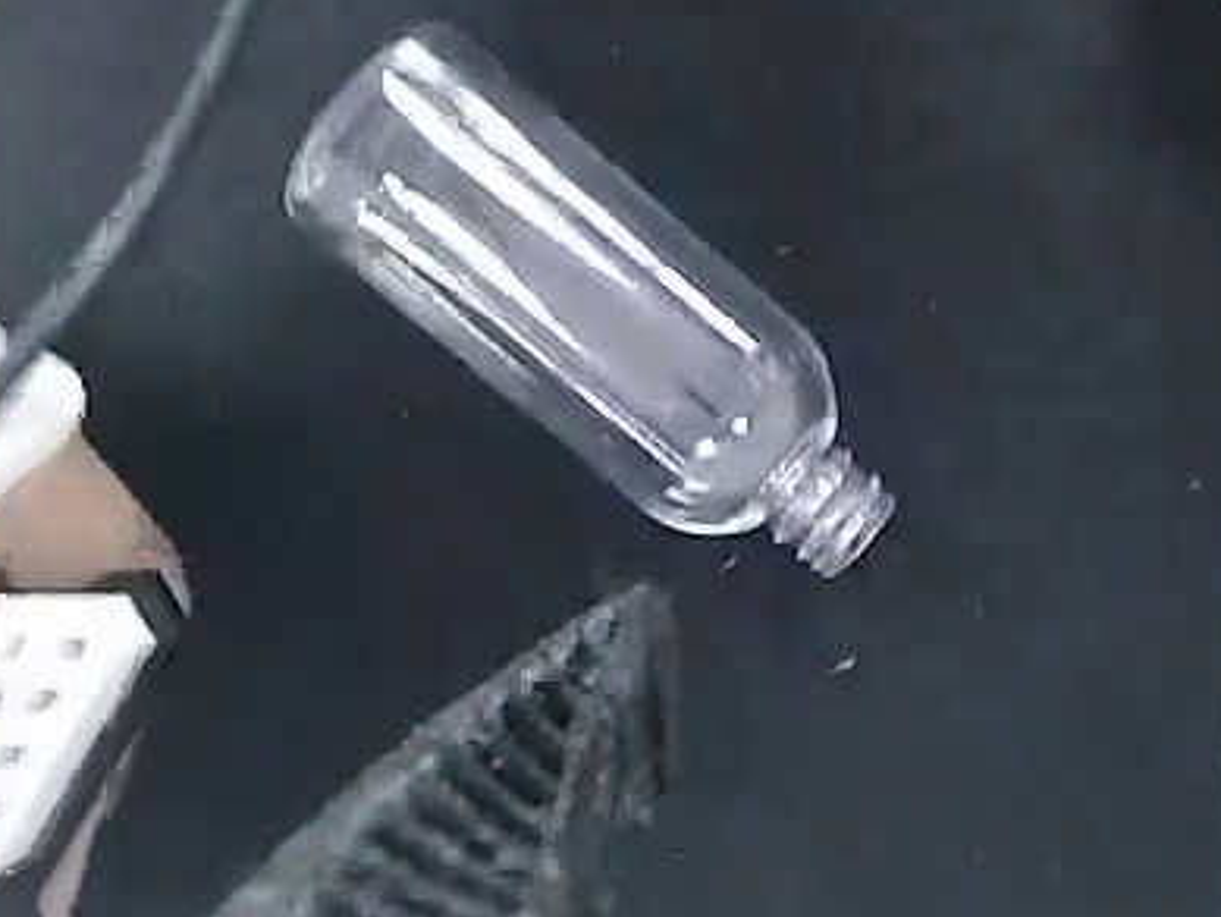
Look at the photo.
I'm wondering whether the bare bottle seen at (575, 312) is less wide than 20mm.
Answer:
no
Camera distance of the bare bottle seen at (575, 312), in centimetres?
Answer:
24.5cm
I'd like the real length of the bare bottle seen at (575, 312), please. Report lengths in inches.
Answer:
4.8in
